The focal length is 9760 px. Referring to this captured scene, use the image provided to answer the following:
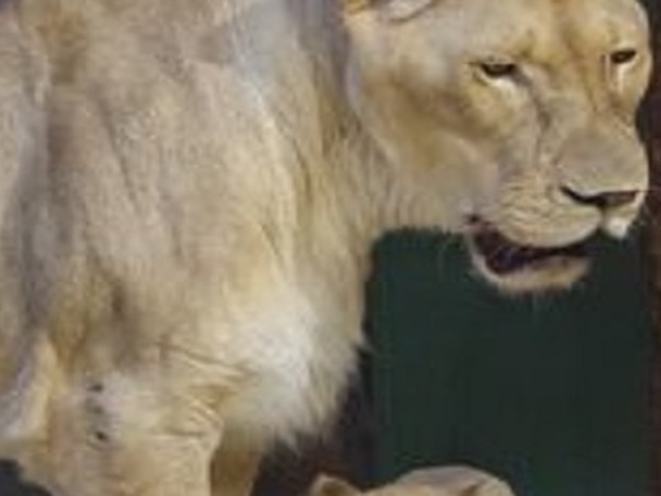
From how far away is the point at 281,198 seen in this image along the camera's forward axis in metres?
17.5

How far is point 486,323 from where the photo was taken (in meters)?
24.4

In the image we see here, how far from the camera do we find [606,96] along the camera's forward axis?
17.1 metres

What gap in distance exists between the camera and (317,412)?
698 inches

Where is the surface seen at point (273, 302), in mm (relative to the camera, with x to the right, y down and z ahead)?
(-102, 99, 17535)

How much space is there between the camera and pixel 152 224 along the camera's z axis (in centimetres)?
1747

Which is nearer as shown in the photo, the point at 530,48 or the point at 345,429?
the point at 530,48

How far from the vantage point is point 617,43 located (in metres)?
17.1

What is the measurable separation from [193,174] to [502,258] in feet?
2.05

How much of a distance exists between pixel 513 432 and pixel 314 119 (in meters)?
6.90

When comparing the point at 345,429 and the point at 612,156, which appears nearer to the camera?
the point at 612,156

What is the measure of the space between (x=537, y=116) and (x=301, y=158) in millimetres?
692

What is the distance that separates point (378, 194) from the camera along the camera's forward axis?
1756cm

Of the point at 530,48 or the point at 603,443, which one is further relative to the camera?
the point at 603,443

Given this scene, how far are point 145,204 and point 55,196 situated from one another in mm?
248

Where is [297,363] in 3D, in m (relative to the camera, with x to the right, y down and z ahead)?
(-0.06, 0.21, 17.55)

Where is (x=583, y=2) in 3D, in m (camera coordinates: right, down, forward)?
(0.44, -0.43, 17.09)

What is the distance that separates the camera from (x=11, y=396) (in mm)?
17755

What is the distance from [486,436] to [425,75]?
7.35 m

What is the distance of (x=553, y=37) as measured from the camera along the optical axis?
17.0 metres

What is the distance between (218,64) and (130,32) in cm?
24
